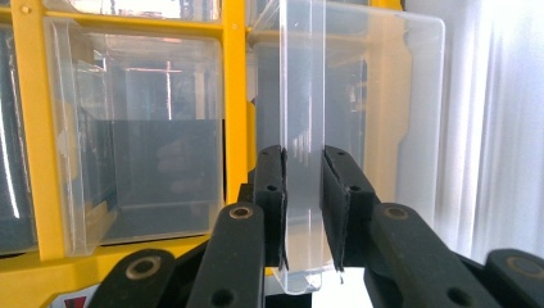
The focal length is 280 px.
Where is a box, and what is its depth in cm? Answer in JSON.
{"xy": [136, 82], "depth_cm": 15.1}
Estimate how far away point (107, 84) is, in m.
0.148
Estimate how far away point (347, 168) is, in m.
0.082
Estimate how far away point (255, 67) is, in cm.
17.0
